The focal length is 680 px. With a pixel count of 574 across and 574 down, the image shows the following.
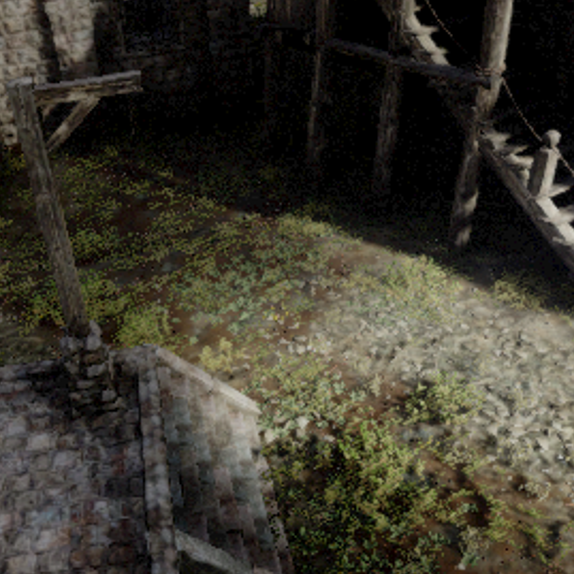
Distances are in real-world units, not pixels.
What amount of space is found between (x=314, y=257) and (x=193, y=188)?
18.9 feet

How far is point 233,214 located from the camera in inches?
747

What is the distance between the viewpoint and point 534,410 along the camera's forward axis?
12.0 m

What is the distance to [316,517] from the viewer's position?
33.2 ft

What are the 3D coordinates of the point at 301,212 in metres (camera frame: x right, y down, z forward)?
(0.24, -1.90, 18.13)

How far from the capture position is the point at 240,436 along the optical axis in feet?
36.7

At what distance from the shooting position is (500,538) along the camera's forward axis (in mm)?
9946

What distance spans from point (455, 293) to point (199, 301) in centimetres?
521

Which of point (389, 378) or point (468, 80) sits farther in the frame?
point (468, 80)

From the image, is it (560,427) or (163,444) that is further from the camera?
(560,427)

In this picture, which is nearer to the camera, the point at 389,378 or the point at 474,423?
the point at 474,423

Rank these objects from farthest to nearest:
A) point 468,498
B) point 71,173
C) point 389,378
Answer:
1. point 71,173
2. point 389,378
3. point 468,498

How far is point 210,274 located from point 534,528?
8.39m

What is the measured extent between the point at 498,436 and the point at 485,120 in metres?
6.43

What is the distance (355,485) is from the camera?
416 inches

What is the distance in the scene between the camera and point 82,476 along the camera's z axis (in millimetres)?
8711

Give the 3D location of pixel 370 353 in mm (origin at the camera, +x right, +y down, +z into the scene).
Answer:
(1422, 1250, 13321)

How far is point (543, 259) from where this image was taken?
628 inches

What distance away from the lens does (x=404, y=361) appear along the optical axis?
43.0 feet

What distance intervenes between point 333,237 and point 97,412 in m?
8.77

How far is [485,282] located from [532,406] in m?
3.72

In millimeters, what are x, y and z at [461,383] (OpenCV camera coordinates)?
(2854, 1672, 12619)

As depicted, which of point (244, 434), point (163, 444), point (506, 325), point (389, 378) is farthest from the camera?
point (506, 325)
